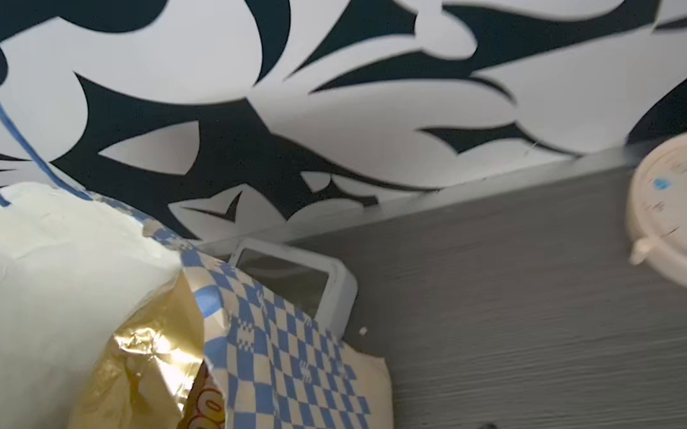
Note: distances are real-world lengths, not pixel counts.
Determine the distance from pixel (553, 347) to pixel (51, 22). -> Approximately 46 centimetres
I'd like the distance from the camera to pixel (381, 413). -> Approximately 32 centimetres
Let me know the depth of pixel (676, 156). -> Approximately 36 centimetres
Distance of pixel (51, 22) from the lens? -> Approximately 32 centimetres
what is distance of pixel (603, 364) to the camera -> Approximately 34 centimetres
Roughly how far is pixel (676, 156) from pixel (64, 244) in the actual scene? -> Approximately 48 centimetres
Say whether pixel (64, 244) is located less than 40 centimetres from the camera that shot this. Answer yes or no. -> Yes
